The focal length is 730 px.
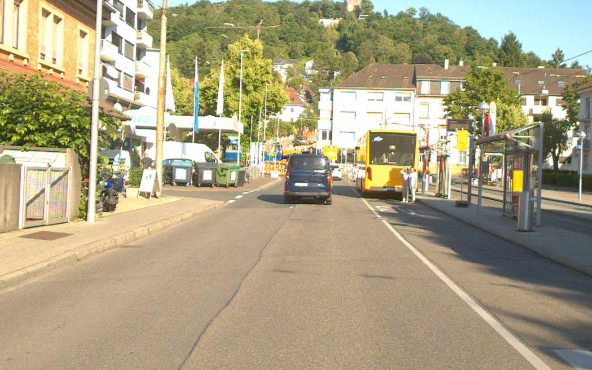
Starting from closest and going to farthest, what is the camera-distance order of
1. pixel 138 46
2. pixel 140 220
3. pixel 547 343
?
pixel 547 343 < pixel 140 220 < pixel 138 46

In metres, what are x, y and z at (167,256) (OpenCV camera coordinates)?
(-2.28, 1.21, 13.10)

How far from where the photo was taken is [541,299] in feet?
29.7

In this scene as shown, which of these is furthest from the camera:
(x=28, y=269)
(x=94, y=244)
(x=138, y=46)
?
(x=138, y=46)

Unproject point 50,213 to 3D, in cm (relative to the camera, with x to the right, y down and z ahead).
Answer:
(-530, 58, 1610)

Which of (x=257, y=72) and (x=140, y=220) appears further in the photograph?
(x=257, y=72)

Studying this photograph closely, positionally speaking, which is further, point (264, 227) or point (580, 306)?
point (264, 227)

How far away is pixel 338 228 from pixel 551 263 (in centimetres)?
675

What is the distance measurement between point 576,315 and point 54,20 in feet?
77.7

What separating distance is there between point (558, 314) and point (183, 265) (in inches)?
235

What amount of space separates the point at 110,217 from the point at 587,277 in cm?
1302

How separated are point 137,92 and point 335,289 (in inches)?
2437

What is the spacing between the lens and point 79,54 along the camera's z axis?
29863mm

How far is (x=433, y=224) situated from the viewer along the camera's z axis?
21256 millimetres

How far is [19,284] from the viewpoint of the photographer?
1009 cm

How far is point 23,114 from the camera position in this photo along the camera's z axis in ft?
59.1

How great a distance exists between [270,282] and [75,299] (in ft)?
8.31

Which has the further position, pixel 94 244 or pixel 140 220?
pixel 140 220

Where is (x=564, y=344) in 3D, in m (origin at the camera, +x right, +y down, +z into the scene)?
(2.48, 1.41, 6.61)

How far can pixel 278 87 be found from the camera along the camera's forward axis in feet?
257

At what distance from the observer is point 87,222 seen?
1792 centimetres

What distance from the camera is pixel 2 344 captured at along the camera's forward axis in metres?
6.55

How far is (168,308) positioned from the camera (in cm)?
826
